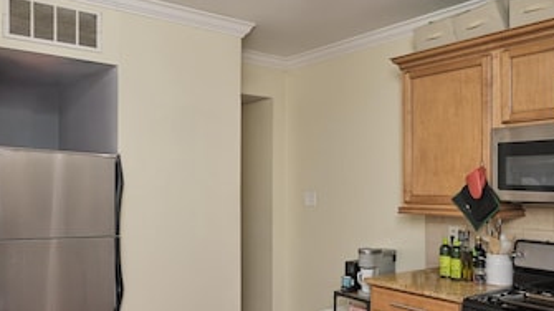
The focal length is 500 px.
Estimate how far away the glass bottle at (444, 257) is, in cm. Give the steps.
Edges: (444, 238), (444, 278)
True size ~ 25.4 cm
Apparent size = 278 - 238 = 40 px
Depth = focal length * true size / apparent size = 500 * 25.4 / 40 = 317.5 cm
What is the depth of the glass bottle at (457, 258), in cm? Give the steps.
Edges: (457, 236), (457, 279)
True size ~ 27.0 cm
Apparent size = 279 - 236 = 43 px
Depth = focal length * true size / apparent size = 500 * 27.0 / 43 = 314.0 cm
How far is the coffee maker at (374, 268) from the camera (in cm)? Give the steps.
Edges: (368, 247), (368, 292)
True size ~ 32.9 cm
Apparent size = 292 - 247 = 45 px
Depth = focal length * true size / apparent size = 500 * 32.9 / 45 = 365.6 cm
